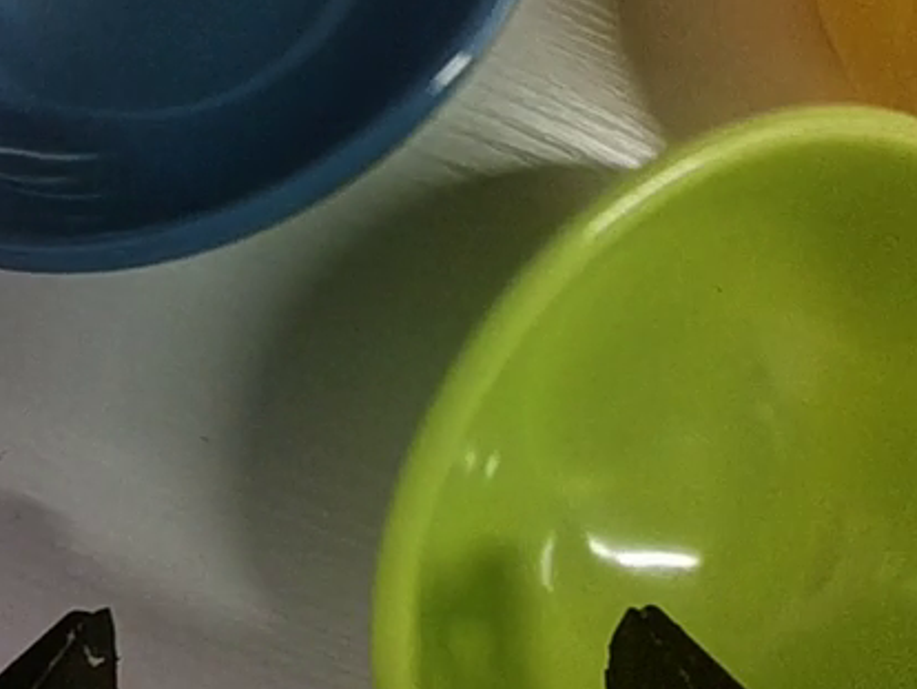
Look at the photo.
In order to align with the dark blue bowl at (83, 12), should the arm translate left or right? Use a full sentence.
To reach the dark blue bowl at (83, 12), the hand has to go left.
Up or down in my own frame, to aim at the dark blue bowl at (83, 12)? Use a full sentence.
Seen from the hand camera, aiming at the dark blue bowl at (83, 12) calls for a shift up.
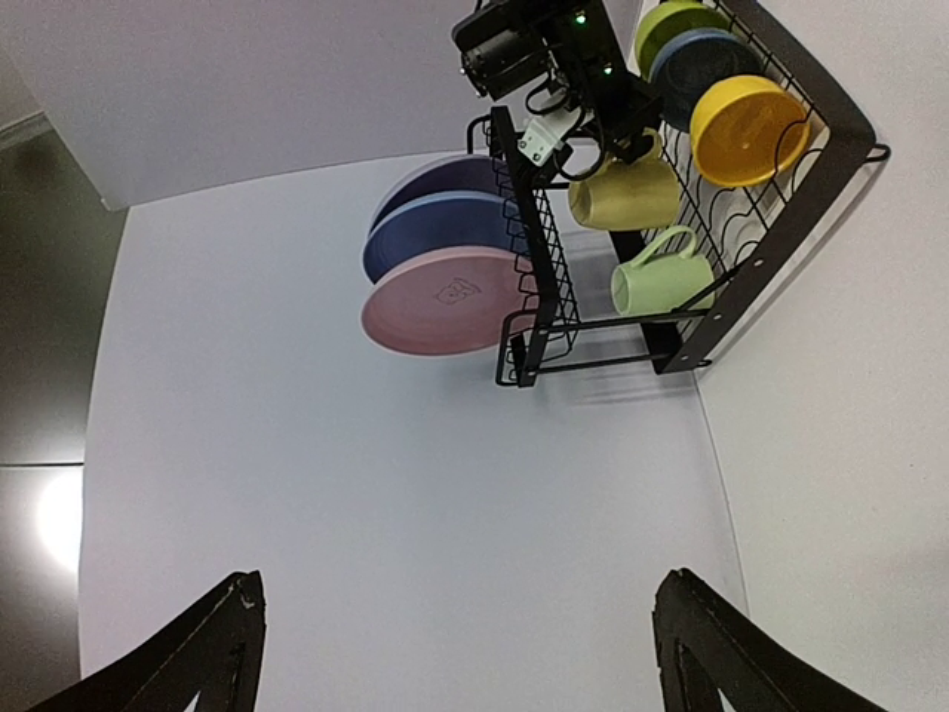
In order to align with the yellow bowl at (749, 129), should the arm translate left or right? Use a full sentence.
To reach the yellow bowl at (749, 129), the hand has to go right.
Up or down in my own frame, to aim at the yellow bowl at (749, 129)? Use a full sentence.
Seen from the hand camera, aiming at the yellow bowl at (749, 129) calls for a shift up.
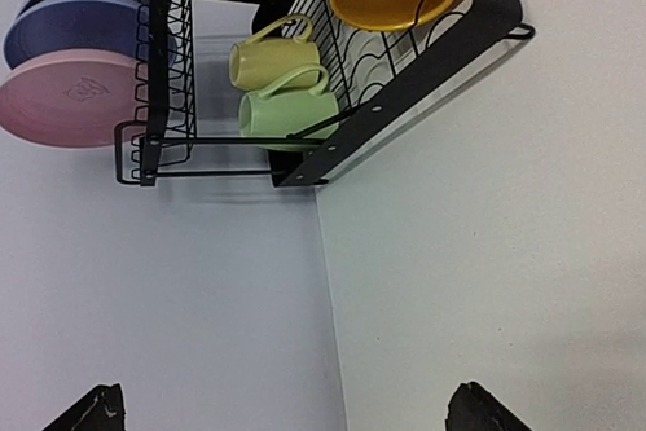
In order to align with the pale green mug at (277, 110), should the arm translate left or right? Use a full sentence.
To reach the pale green mug at (277, 110), the hand has to go left.
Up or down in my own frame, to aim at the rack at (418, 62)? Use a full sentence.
Seen from the hand camera, aiming at the rack at (418, 62) calls for a shift up.
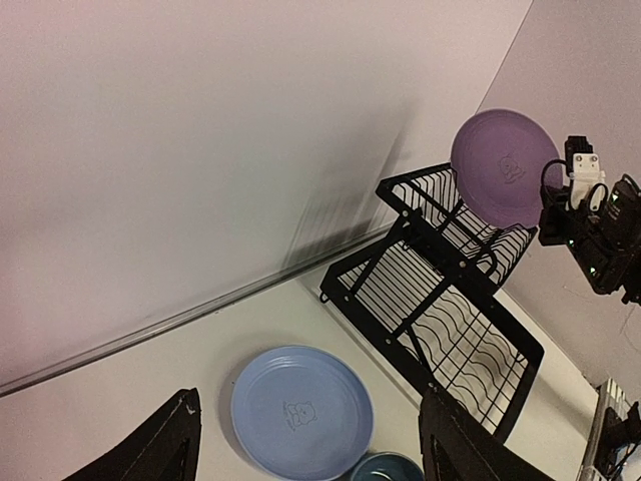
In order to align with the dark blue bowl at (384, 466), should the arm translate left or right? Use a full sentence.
To reach the dark blue bowl at (384, 466), the hand has to go right.
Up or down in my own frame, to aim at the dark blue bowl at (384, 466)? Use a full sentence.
Seen from the hand camera, aiming at the dark blue bowl at (384, 466) calls for a shift down.
